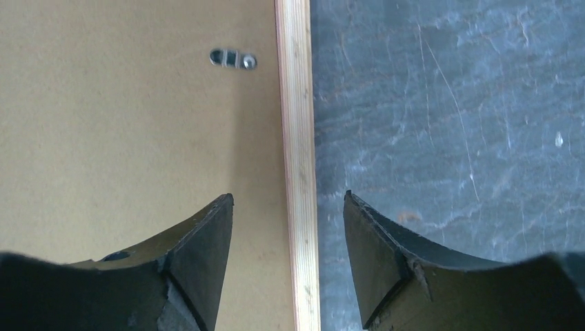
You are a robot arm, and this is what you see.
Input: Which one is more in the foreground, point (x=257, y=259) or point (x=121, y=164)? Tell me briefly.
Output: I'd say point (x=121, y=164).
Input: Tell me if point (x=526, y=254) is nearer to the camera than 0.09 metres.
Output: no
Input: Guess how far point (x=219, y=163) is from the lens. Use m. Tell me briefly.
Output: Maybe 0.166 metres.
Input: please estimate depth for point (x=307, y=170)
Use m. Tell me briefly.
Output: Looks like 0.160 metres.
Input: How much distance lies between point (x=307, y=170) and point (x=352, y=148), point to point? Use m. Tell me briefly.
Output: approx 0.040 metres
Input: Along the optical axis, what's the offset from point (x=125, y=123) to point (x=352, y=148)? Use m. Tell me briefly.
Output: By about 0.034 metres.
